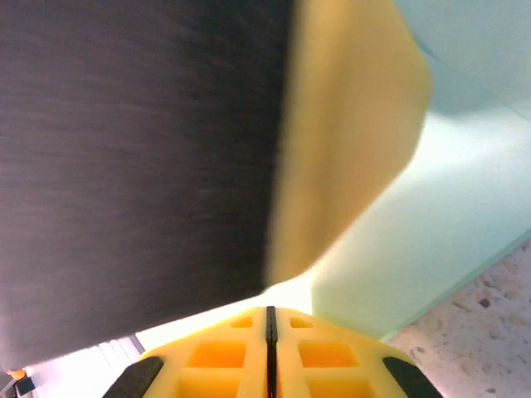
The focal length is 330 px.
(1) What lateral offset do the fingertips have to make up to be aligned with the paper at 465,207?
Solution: 4.2 centimetres to the right, more or less.
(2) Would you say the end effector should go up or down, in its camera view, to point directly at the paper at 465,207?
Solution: Head up to aim at the paper at 465,207.
